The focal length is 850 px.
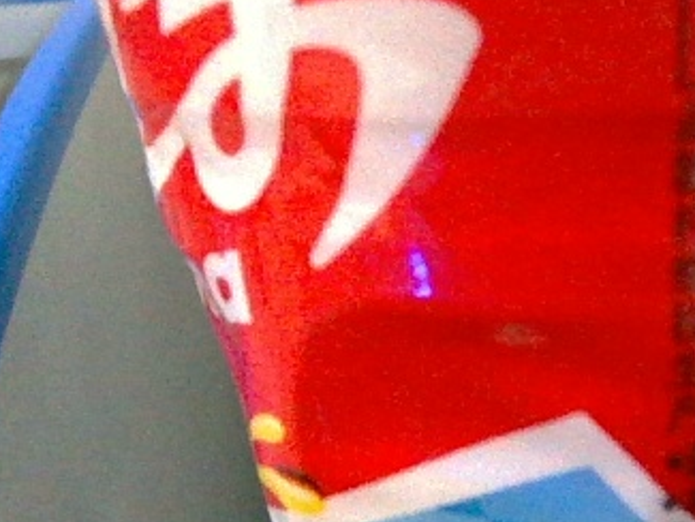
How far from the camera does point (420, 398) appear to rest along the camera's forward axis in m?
0.06

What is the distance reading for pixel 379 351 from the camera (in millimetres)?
57

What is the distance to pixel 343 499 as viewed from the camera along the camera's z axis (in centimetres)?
6.1

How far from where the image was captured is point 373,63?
0.05 metres

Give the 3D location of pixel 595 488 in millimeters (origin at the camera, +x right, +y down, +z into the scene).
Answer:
(16, 15, 54)

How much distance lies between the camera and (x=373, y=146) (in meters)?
0.05

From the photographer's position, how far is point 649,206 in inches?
1.98

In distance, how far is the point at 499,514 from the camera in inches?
2.21

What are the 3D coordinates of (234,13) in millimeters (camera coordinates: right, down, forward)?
(-7, -15, 55)

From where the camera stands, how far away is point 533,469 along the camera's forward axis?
55 mm

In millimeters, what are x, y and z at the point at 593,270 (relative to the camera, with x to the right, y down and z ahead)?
(15, 1, 52)

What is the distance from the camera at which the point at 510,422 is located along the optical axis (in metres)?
0.06

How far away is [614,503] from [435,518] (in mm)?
12
